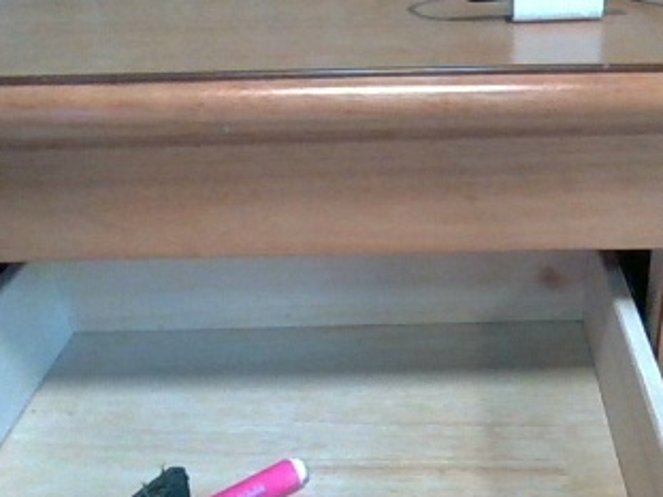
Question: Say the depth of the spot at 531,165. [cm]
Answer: Roughly 38.0 centimetres

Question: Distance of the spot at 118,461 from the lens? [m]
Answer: Roughly 0.454 metres

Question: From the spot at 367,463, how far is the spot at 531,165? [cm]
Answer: Roughly 17.2 centimetres

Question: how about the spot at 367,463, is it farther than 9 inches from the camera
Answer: Yes

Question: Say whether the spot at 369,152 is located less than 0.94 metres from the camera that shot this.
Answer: Yes

